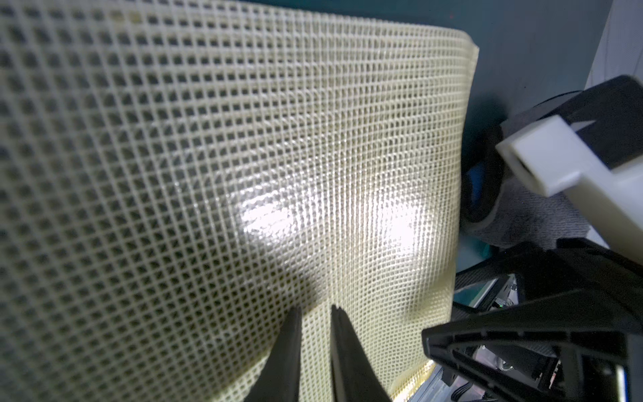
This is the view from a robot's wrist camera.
Prompt: How far away from the viewer does the spot at pixel 424,185 sit, in cm?
Response: 11.6

Prompt: Guess how far the spot at pixel 220,113 is from the lens. Report lengths in cm.
Response: 6.3

Prompt: What depth does the camera see the spot at pixel 399,336 at, in cm?
Response: 14.8

Prompt: Which sits in front relative to the camera, the spot at pixel 266,63 or the spot at pixel 224,388?
Response: spot at pixel 266,63

